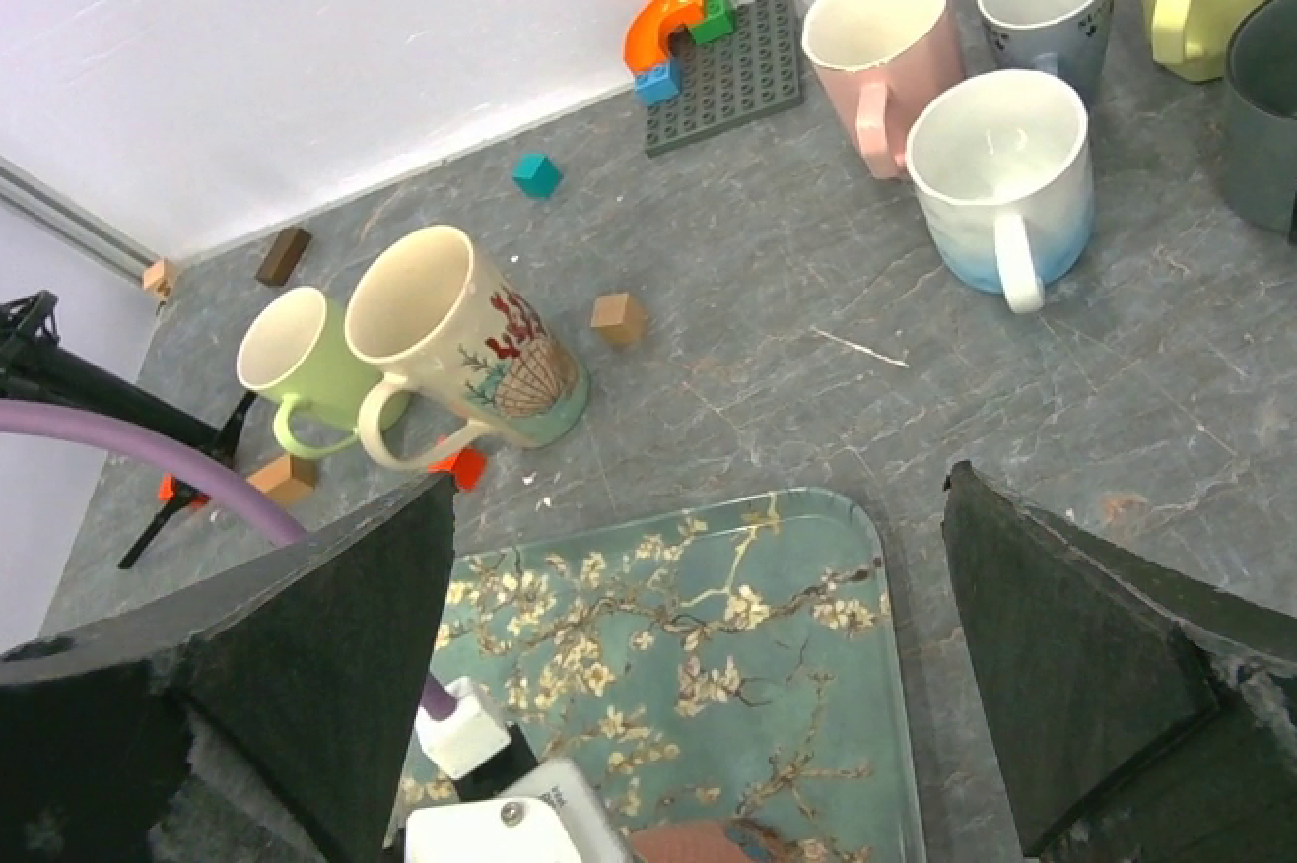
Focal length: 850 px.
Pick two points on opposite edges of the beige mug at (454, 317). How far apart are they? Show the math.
Actual size ~ 13.0 cm
Edges: (436, 227), (479, 436)
Apparent size = sqrt((479 - 436)**2 + (436 - 227)**2) = 213 px
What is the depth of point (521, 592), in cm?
51.7
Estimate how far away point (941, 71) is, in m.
0.46
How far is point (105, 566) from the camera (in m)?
0.72
